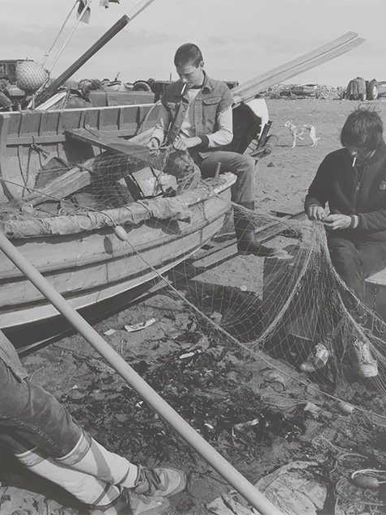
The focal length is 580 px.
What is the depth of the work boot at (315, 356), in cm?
432.0
